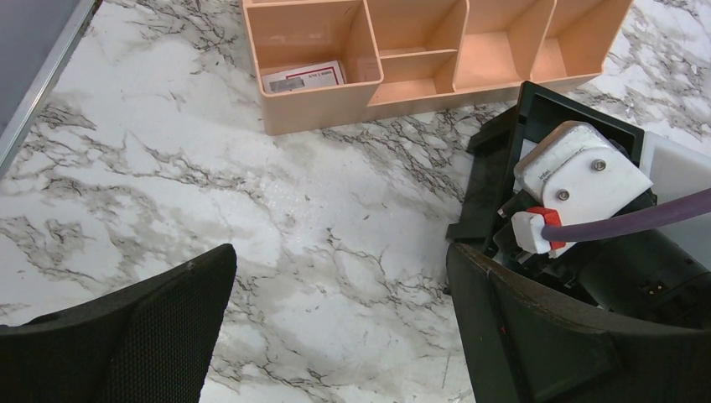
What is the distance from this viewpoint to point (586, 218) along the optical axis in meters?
0.175

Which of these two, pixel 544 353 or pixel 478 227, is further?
pixel 478 227

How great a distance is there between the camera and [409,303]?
12.93 inches

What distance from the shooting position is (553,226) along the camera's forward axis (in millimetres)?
170

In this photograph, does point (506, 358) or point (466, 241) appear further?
point (466, 241)

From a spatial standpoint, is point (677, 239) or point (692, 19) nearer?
point (677, 239)

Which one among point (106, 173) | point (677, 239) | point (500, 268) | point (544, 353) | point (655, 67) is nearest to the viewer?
point (544, 353)

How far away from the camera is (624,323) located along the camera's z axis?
0.068 metres

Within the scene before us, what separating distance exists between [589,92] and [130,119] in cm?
45.5

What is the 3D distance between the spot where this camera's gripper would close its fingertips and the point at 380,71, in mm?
151

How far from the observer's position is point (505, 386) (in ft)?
0.310

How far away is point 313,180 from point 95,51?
0.207m

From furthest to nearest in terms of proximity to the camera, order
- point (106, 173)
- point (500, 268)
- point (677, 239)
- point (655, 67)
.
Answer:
point (655, 67) → point (677, 239) → point (106, 173) → point (500, 268)

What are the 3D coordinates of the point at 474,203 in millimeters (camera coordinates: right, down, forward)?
(103, -2, 327)

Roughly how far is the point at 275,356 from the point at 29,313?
7.24 inches

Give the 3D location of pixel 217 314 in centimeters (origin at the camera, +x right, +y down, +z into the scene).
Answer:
(-5.0, 3.8, 12.8)

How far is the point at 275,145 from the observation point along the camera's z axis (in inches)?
12.52

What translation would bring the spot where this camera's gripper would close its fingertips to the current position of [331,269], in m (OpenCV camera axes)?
(-0.017, 0.037, 0.168)

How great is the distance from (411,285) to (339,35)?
224mm

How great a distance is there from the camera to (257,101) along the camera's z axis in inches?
12.54

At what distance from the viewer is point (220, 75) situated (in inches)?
12.38

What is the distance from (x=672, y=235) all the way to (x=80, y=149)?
559 millimetres

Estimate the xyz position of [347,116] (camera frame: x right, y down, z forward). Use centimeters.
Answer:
(-1.0, -7.6, 30.9)

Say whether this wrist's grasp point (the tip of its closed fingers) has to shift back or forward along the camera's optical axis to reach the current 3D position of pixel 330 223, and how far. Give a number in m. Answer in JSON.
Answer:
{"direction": "forward", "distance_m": 0.172}

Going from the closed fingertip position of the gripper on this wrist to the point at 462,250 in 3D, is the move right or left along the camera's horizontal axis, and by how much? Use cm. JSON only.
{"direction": "right", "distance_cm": 4.5}

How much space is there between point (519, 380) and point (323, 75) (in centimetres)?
28.6

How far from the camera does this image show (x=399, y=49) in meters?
0.337
